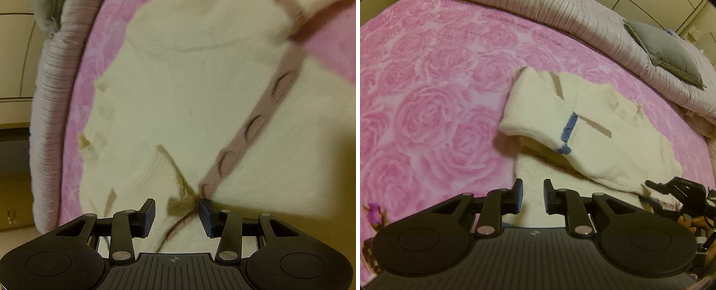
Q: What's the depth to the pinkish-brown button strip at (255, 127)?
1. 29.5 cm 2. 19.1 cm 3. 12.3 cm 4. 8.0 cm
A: 3.
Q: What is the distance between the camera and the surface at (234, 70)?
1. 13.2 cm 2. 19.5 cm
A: 1.
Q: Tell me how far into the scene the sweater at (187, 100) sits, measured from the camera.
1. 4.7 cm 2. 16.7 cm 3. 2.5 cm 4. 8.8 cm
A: 2.
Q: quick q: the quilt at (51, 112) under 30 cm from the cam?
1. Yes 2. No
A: 2.
